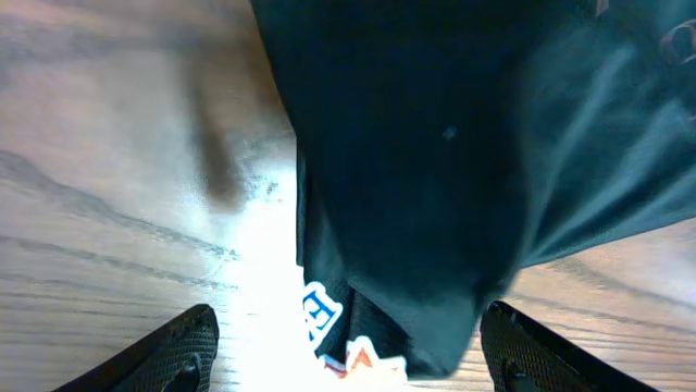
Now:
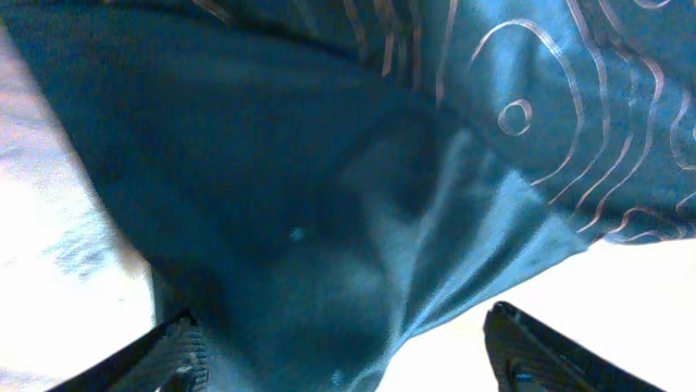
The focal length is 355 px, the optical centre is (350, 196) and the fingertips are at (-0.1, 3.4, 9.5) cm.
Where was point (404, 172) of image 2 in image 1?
[552, 87]
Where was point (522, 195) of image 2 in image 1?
[677, 129]
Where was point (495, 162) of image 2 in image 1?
[656, 87]
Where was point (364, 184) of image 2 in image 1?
[520, 91]
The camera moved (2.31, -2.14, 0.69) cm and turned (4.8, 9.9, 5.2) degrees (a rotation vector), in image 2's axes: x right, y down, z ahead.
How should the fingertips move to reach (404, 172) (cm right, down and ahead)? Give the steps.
In image 1: (552, 87)
Lens distortion: small
Without the rotation = (552, 87) rotated by (-4.8, -9.9, -5.2) degrees = (466, 112)
Disparity in x = 466 - 404 = 62 px
Pixels from centre = 466 - 350 = 116 px
Depth = (focal length · move right - pixels from centre · move ahead) / disparity = (355 · 2.31 - 116 · 0.69) / 62 = (820.05 - 80.04) / 62 = 740.01 / 62 = 11.9 cm
Right of the camera = (x - centre x) · depth / focal length = (404 - 350) · 11.9 / 355 = 1.8 cm
Down from the camera = (y - centre y) · depth / focal length = (172 - 196) · 11.9 / 355 = -0.8 cm
Offset = (right, down, depth) - fingertips = (1.8, -0.8, 11.9) - (-0.1, 3.4, 9.5) = (1.9, -4.2, 2.4) cm
Is that point where the fingertips would close? no
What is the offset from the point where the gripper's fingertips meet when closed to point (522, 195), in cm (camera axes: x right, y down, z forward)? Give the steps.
In image 1: (677, 129)
Lens distortion: small
Without the rotation = (677, 129) rotated by (-4.8, -9.9, -5.2) degrees = (570, 143)
Disparity in y = 143 - 195 = -52 px
Pixels from centre = 143 - 196 = -53 px
Depth = (focal length · move down - pixels from centre · move ahead) / disparity = (355 · (-2.14) - (-53) · 0.69) / (-52) = (-759.7 - (-36.57)) / (-52) = -723.13 / (-52) = 13.9 cm
Right of the camera = (x - centre x) · depth / focal length = (522 - 350) · 13.9 / 355 = 6.7 cm
Down from the camera = (y - centre y) · depth / focal length = (195 - 196) · 13.9 / 355 = 0.0 cm
Offset = (right, down, depth) - fingertips = (6.7, 0.0, 13.9) - (-0.1, 3.4, 9.5) = (6.8, -3.4, 4.4) cm
Is that point where the fingertips would close? no
